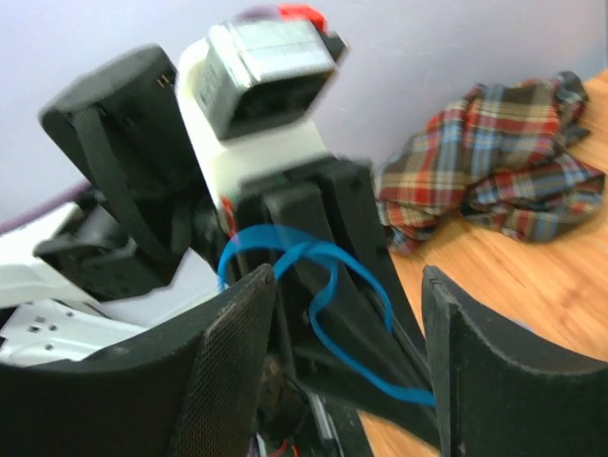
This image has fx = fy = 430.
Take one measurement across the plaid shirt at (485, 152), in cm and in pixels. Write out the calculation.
Real span: about 20.9 cm
Opposite edges: (475, 87), (497, 230)
Apparent span = sqrt((497 - 475)^2 + (230 - 87)^2) = 145 px
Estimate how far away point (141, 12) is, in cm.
50.2
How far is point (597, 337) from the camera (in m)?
0.450
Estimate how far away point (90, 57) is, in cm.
50.6
